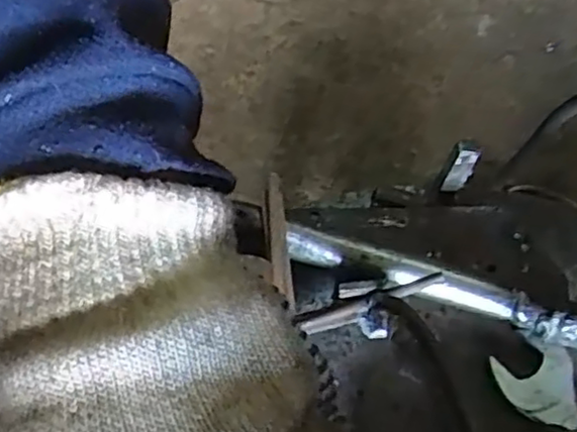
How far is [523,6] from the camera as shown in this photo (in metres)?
1.506

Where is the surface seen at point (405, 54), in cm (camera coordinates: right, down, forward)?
(24.6, -34.2, 148.0)

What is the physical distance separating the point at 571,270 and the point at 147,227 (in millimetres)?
282

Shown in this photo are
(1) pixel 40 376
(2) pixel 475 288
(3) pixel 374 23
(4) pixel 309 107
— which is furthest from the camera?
(3) pixel 374 23

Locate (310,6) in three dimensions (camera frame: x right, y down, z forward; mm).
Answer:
(46, -438, 1455)

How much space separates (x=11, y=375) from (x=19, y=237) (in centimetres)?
3.6

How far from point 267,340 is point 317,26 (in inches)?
52.95

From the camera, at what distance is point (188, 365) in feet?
0.549

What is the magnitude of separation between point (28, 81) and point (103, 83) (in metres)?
0.019

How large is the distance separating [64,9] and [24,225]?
60mm

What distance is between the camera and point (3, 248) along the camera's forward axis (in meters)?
0.181

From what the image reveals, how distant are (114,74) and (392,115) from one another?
122.1 centimetres

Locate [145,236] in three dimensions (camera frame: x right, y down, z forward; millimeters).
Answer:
(-37, 5, 177)

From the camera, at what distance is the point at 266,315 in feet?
0.598

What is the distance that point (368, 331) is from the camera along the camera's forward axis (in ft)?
1.069

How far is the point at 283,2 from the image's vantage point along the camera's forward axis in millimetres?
1456

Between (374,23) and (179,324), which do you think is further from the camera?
(374,23)

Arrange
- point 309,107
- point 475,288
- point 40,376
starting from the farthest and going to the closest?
point 309,107 > point 475,288 > point 40,376

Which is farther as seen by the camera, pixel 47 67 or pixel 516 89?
pixel 516 89

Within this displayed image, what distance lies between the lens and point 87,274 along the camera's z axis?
17.2 cm

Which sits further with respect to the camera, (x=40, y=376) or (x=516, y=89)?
(x=516, y=89)

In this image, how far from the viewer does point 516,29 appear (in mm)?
1469

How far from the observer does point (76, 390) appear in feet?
0.527
